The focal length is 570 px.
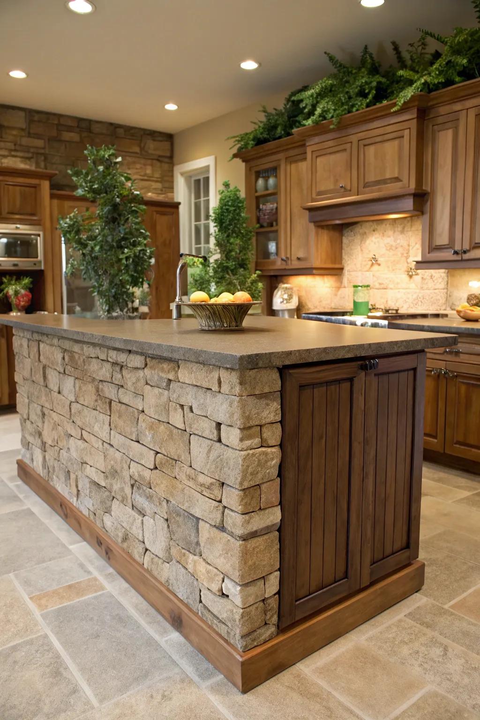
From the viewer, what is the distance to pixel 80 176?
3.60 meters

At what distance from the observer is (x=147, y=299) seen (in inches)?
162

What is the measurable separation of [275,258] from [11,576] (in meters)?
3.65

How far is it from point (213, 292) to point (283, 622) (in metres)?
3.73

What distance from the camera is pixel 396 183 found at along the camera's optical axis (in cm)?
402

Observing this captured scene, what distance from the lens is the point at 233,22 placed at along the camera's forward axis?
3930 millimetres

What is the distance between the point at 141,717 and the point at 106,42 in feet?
14.3

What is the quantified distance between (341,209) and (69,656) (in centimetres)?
369

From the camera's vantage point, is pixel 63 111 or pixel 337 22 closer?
pixel 337 22

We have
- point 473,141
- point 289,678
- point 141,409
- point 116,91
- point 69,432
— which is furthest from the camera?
point 116,91

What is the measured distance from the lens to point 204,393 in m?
1.68

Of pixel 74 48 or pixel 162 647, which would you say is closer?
pixel 162 647

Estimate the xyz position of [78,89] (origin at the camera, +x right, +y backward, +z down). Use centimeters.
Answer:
(-149, -529, -250)

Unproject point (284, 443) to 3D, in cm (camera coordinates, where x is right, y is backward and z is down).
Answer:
(13, -165, 24)

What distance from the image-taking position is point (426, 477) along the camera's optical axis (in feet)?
11.7

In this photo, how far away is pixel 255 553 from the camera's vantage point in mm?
1619

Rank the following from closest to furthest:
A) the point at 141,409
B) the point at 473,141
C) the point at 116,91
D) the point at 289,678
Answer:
the point at 289,678
the point at 141,409
the point at 473,141
the point at 116,91

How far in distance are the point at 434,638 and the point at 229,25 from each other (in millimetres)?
3911

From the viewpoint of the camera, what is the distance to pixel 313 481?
176cm

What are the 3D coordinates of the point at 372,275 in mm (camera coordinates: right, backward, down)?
(1113, -4793, -704)

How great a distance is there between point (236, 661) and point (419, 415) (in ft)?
3.43

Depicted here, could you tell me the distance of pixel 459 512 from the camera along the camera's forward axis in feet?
9.79

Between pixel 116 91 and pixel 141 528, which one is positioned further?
pixel 116 91
